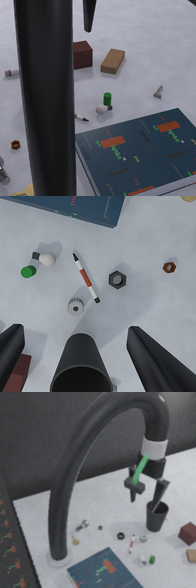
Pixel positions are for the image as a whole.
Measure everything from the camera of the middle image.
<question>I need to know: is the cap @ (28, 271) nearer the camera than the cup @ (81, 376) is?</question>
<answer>yes</answer>
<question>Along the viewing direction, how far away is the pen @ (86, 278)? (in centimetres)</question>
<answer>Roughly 27.6 centimetres from the viewpoint.</answer>
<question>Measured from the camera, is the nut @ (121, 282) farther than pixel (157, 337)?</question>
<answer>no</answer>
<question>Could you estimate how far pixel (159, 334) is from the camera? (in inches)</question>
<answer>12.8 inches from the camera.</answer>
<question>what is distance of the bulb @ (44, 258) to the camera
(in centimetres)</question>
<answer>Looks like 24.7 centimetres.</answer>
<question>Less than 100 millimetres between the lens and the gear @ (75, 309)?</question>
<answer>no</answer>
